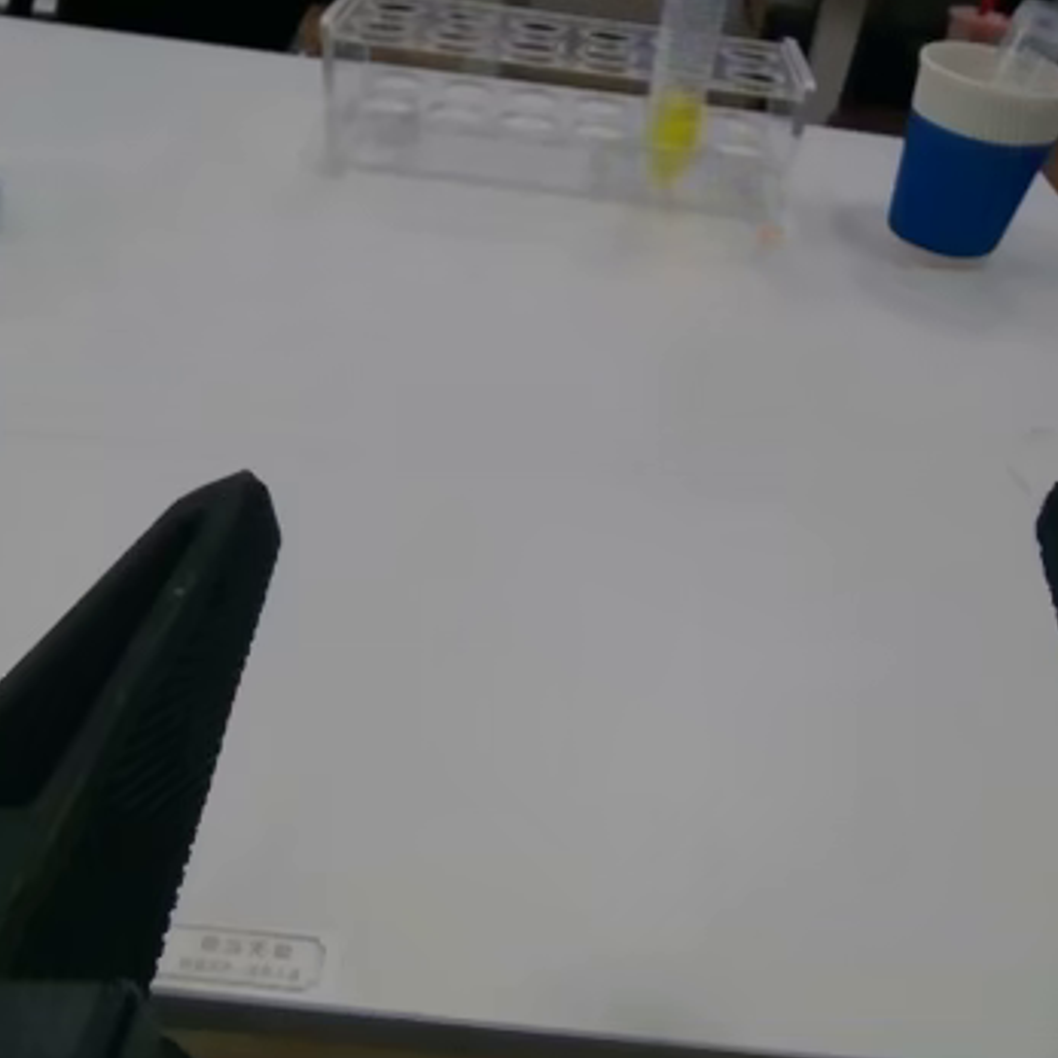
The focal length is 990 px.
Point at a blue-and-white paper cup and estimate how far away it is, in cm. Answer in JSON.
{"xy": [989, 120], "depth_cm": 45.1}
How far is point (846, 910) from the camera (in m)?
0.247
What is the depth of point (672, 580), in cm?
32.4
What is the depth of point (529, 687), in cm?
28.5
